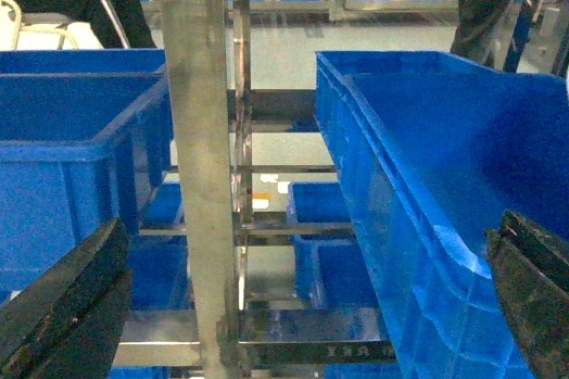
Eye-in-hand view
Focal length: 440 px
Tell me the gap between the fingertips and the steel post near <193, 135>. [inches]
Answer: ~8 inches
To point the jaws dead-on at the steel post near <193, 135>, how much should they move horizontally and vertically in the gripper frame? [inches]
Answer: 2 inches to the left, 3 inches down
